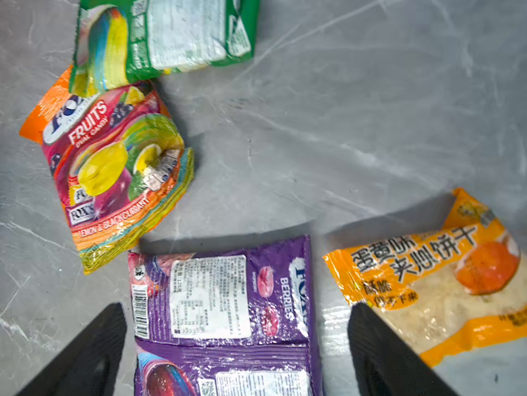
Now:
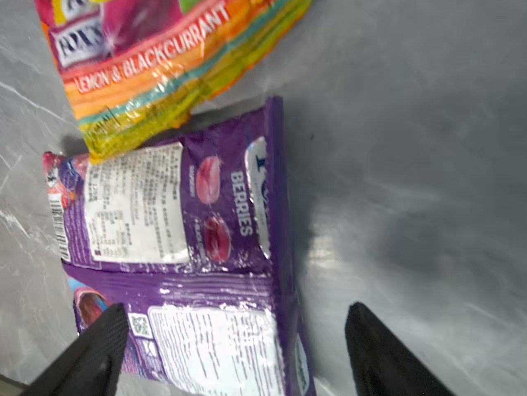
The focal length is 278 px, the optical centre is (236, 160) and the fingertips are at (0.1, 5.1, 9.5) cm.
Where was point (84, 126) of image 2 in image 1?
[81, 254]
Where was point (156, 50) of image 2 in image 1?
[118, 216]
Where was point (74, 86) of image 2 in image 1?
[77, 234]
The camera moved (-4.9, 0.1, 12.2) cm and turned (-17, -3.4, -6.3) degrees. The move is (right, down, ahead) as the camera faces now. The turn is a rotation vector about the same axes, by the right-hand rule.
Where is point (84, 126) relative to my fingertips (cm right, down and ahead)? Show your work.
Same point in image 1: (81, 254)
Lens distortion: small, but non-square pixels can throw off triangulation
Depth by eye ~ 11.9 cm
Right of the camera = (x - centre x) * depth / focal length = (84 - 236) * 11.9 / 278 = -6.5 cm
Down from the camera = (y - centre y) * depth / focal length = (126 - 160) * 11.9 / 278 = -1.5 cm
From the fingertips = (right, down, depth) - fingertips = (-6.5, -1.5, 11.9) - (0.1, 5.1, 9.5) = (-6.6, -6.6, 2.4) cm
Is that point where the fingertips would close? no
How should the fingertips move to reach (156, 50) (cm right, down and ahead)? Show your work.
Same point in image 1: (118, 216)
Lens distortion: small, but non-square pixels can throw off triangulation
Depth by eye ~ 9.6 cm
Right of the camera ~ -2.7 cm
Down from the camera ~ -3.5 cm
From the fingertips = (right, down, depth) - fingertips = (-2.7, -3.5, 9.6) - (0.1, 5.1, 9.5) = (-2.8, -8.6, 0.1) cm
Is that point where the fingertips would close? no
